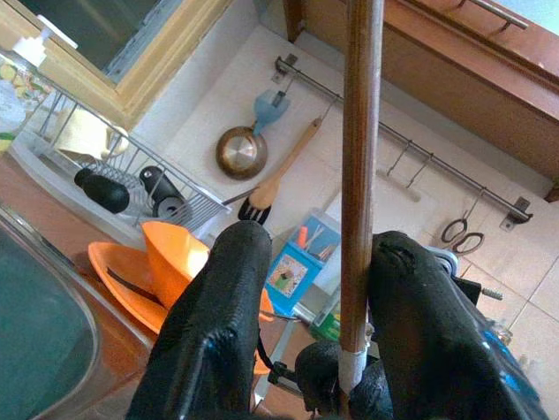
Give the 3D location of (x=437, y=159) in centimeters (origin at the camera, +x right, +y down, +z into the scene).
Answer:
(40.5, -12.8, 90.2)

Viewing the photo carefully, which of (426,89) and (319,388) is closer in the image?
(319,388)

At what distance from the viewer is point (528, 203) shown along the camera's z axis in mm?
871

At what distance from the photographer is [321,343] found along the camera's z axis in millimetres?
124

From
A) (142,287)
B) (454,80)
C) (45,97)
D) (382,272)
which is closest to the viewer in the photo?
(382,272)

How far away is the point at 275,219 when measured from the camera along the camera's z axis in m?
0.944

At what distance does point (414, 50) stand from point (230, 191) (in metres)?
0.559

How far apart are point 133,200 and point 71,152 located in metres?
0.134

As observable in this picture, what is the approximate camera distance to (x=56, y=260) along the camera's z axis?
324mm

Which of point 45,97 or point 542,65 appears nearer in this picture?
point 45,97

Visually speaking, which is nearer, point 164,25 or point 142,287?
point 142,287

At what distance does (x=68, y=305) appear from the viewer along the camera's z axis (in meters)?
0.299

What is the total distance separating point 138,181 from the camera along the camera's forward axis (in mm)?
735

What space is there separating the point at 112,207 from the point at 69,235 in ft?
0.320

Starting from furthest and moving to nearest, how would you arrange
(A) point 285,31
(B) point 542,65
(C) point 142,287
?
(A) point 285,31 > (B) point 542,65 > (C) point 142,287

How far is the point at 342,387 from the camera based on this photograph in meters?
0.112

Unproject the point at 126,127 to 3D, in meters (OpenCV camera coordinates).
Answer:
(-0.360, -0.193, 0.836)

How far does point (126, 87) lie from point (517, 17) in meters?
0.810

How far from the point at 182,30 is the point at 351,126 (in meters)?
0.896

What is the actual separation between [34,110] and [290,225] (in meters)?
0.619

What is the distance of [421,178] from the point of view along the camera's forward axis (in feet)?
2.975

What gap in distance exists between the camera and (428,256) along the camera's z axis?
7.9cm

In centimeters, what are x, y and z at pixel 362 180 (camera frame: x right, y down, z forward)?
(1.9, -0.7, 8.2)
